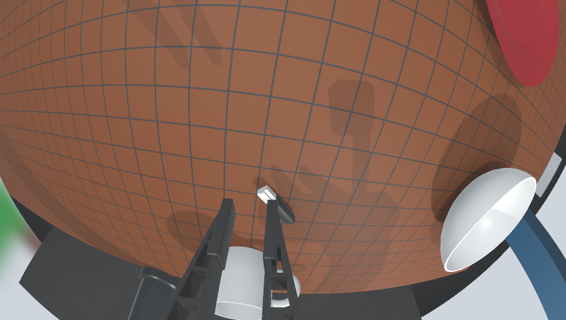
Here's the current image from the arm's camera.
Is the camera closer to the bowl near (x=492, y=222) than to point (x=394, y=99)? Answer: No
distance camera the mug near (x=245, y=286)
(in millimetres) Answer: 206 millimeters
Please estimate how far the bowl near (x=492, y=222) lies from the plug near (x=283, y=207). (in millimetres) Answer: 349 millimeters
Is the plug near (x=283, y=207) more in the foreground than point (x=179, y=5)? Answer: No
How far is point (x=237, y=143) from me, looking through this camera? (in millimetres) Answer: 174 millimeters
which of point (x=430, y=101) and point (x=134, y=237) does the camera see from farther away Answer: Point (x=134, y=237)
Distance of point (x=121, y=246) from camera < 100 millimeters? Answer: No
I need the actual distance from the mug near (x=245, y=286) to point (x=237, y=143), not the on-screen one. (in millimetres) Answer: 160 millimeters
